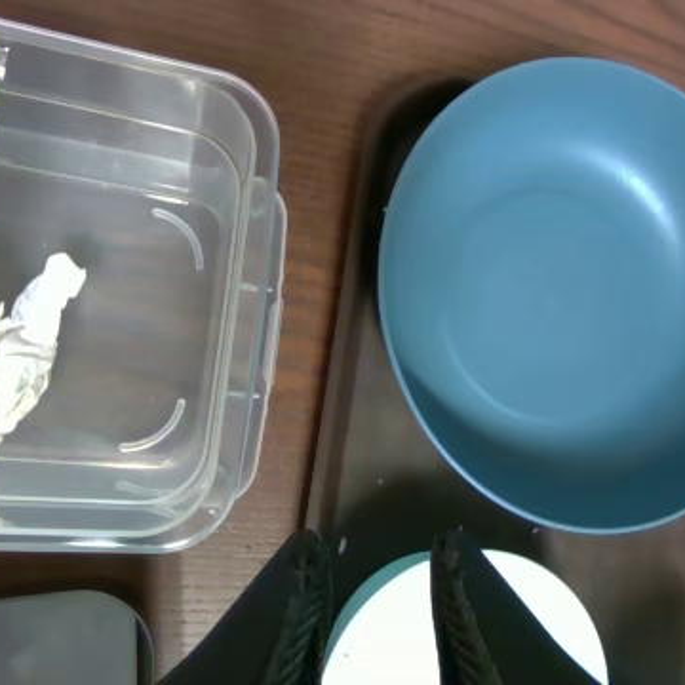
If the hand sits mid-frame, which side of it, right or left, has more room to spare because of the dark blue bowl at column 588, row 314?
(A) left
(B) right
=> (A) left
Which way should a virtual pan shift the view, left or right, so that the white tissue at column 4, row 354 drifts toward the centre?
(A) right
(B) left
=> (B) left
